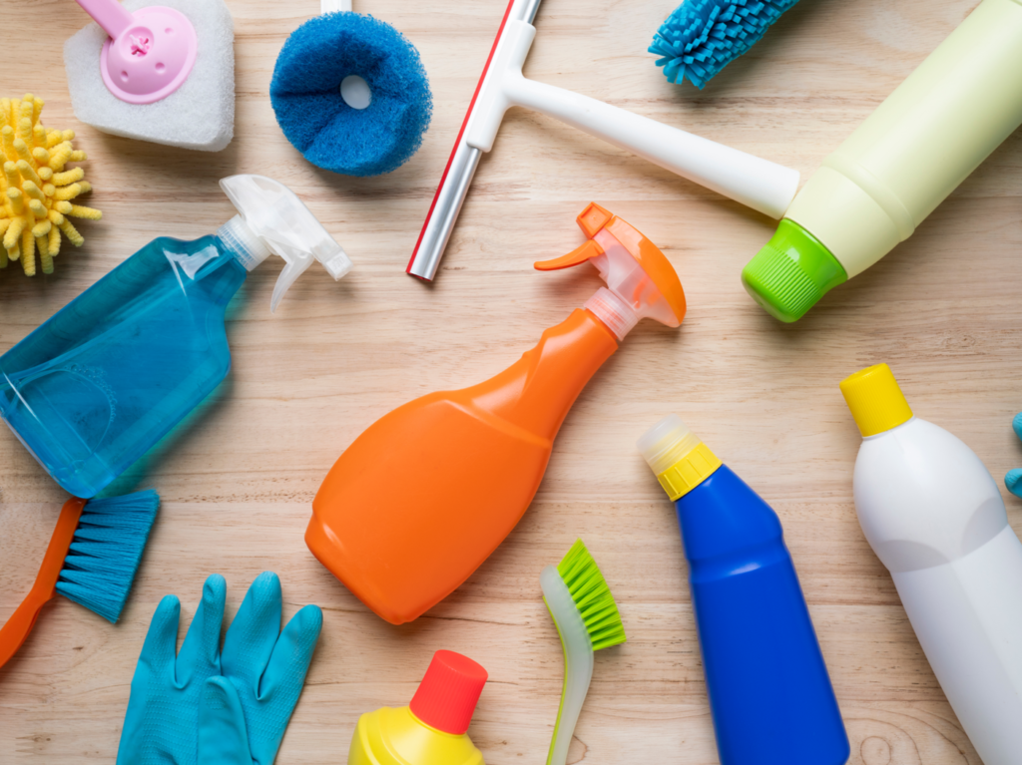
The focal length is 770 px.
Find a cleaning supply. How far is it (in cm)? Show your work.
Pixel: (477, 440)
Edge pixels: (345, 584), (655, 247)
Size in the image = sqrt((655 - 345)^2 + (584 - 247)^2) = 458 px
Actual size ≈ 25.6 cm
Depth = focal length * actual size / size in the image = 770 * 25.6 / 458 = 43.0 cm
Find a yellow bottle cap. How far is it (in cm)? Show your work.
Pixel: (677, 457)
Edge pixels: (653, 426), (698, 484)
Size in the image = sqrt((698 - 653)^2 + (484 - 426)^2) = 73 px
Actual size ≈ 4.1 cm
Depth = focal length * actual size / size in the image = 770 * 4.1 / 73 = 43.2 cm
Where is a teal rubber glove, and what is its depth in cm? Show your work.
Pixel: (255, 679)
Edge pixels: (227, 763), (278, 579)
Size in the image = sqrt((278 - 227)^2 + (763 - 579)^2) = 191 px
Actual size ≈ 11.3 cm
Depth = focal length * actual size / size in the image = 770 * 11.3 / 191 = 45.6 cm
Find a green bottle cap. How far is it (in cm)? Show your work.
Pixel: (791, 272)
Edge pixels: (756, 300), (824, 247)
Size in the image = sqrt((824 - 756)^2 + (300 - 247)^2) = 86 px
Actual size ≈ 4.7 cm
Depth = focal length * actual size / size in the image = 770 * 4.7 / 86 = 42.1 cm
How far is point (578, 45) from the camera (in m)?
0.456
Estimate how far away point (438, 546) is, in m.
0.431
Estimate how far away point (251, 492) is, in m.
0.464
